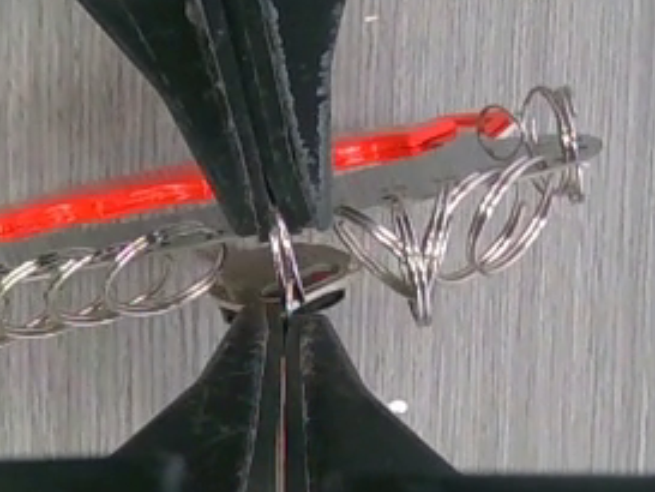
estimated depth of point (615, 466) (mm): 315
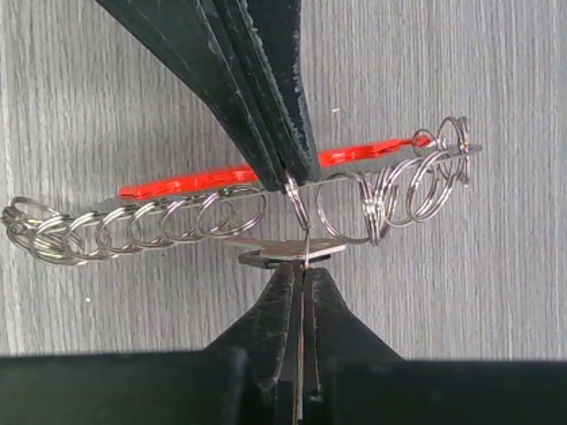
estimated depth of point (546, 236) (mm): 299
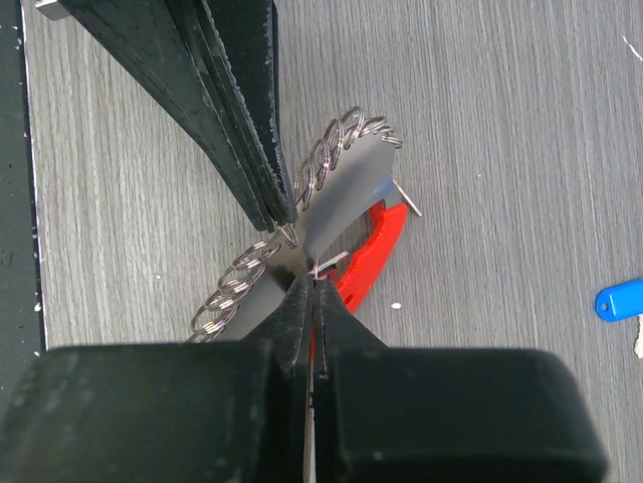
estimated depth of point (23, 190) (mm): 199
